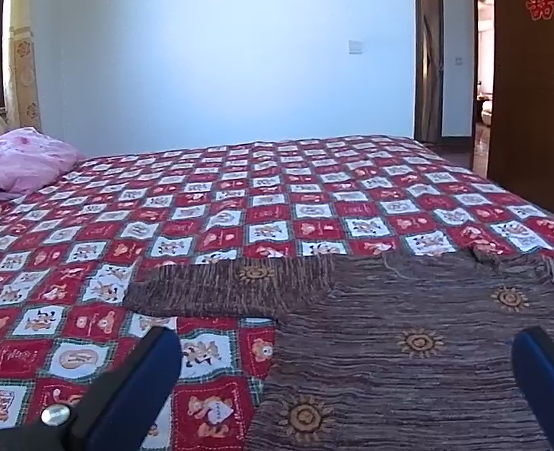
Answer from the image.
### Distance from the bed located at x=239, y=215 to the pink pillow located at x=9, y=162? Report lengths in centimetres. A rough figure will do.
About 99 centimetres

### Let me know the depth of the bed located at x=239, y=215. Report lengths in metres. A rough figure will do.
About 0.85 metres

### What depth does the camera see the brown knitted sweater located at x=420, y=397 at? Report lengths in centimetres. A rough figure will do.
About 35 centimetres

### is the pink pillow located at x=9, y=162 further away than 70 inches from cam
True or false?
False

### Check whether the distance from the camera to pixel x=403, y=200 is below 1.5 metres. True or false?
True

